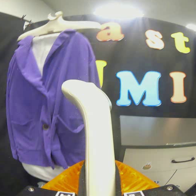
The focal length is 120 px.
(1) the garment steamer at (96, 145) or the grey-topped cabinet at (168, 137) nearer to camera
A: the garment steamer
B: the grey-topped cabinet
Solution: A
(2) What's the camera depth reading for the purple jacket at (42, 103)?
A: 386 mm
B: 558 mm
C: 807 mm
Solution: A
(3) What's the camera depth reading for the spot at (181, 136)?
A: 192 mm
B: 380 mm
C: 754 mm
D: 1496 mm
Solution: B
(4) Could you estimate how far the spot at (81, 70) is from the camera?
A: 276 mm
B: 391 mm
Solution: B
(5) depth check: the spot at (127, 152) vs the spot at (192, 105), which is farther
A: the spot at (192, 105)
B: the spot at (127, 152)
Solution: A
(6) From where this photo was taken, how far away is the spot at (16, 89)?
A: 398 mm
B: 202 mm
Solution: A
